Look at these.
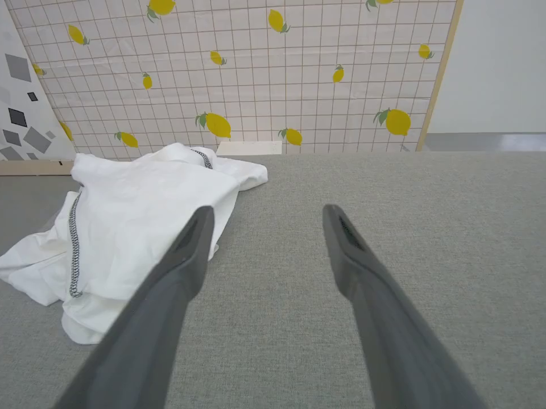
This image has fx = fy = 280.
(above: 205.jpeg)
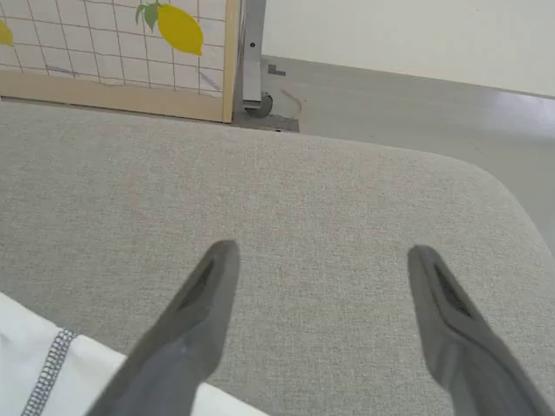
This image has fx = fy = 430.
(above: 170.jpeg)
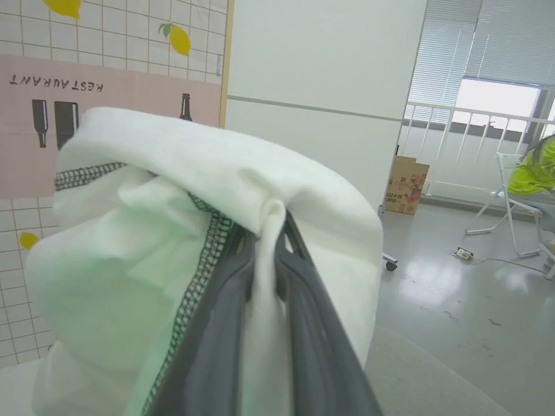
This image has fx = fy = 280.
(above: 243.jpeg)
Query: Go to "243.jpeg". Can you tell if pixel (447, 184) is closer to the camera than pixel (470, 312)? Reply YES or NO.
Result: NO
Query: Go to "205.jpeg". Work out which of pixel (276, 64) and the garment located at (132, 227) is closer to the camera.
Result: the garment located at (132, 227)
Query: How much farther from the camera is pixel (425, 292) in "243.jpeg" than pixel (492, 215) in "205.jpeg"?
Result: 1.288 meters
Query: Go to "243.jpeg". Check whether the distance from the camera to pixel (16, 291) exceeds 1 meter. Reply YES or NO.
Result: NO
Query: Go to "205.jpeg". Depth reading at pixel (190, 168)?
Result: 0.266 meters
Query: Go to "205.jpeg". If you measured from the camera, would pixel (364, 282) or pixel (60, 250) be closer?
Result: pixel (364, 282)
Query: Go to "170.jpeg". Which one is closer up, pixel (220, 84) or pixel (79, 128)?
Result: pixel (79, 128)
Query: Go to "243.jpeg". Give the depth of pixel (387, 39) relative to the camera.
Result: 1.278 meters
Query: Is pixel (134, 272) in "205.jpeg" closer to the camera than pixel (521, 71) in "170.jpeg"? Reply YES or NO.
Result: YES
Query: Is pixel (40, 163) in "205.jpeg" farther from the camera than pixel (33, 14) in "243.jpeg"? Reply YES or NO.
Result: YES
